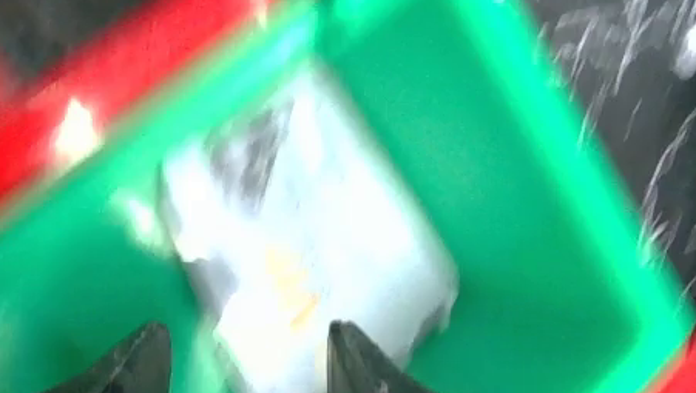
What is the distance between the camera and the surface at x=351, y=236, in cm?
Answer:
20.1 centimeters, roughly.
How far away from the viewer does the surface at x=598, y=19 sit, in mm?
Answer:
Estimated at 252 millimeters.
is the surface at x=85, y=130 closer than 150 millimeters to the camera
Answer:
Yes
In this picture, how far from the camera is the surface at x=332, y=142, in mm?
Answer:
Close to 197 millimeters.
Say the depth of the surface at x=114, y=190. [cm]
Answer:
Maybe 10.4 centimeters.
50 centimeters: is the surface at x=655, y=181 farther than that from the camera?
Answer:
No
